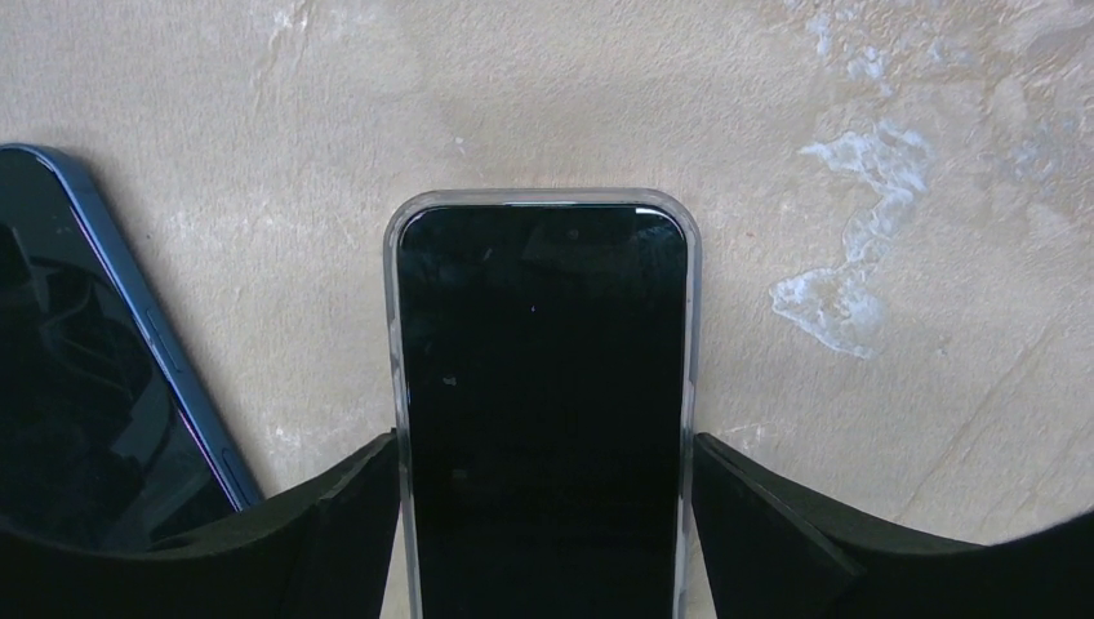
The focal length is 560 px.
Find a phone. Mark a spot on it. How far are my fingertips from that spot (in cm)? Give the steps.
Where the fingertips would meet: pixel (550, 416), depth ≈ 14.8 cm
Phone: pixel (545, 277), depth ≈ 13.2 cm
Ahead = object depth - fingertip depth = 13.2 - 14.8 = -1.6 cm
Right of the fingertips ≈ -0.1 cm
Down from the fingertips ≈ -3.5 cm
Straight-line distance = √(ahead² + right² + down²) = √((-1.6)² + (-0.1)² + (-3.5)²) = 3.8 cm
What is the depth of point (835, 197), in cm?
14.2
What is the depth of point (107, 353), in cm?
14.1
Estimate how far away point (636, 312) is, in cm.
13.5
